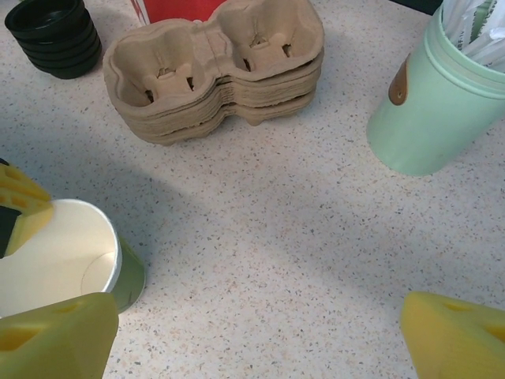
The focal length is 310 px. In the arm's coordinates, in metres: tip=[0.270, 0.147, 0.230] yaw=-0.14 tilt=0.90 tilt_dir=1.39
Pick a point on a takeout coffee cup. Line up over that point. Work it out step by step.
Takeout coffee cup: pixel (76, 257)
Spot straight below the gripper: (247, 328)
Offset right in the image ≈ -0.163 m
Offset up in the image ≈ 0.061 m
Image right, in the arm's axes = (cos(yaw), sin(yaw)) = (cos(-0.14), sin(-0.14)) = (0.990, -0.140)
Image up, in the arm's axes = (-sin(yaw), cos(yaw)) = (0.140, 0.990)
Move = offset right * image right + offset up * image up = -0.163 * (0.990, -0.140) + 0.061 * (0.140, 0.990) = (-0.153, 0.083) m
New position = tip + move = (0.270, 0.147) + (-0.153, 0.083) = (0.117, 0.230) m
Distance to move = sqrt((-0.153)^2 + 0.083^2) = 0.174 m
Lined up already (within 0.02 m)? 0.174 >= 0.02, so no
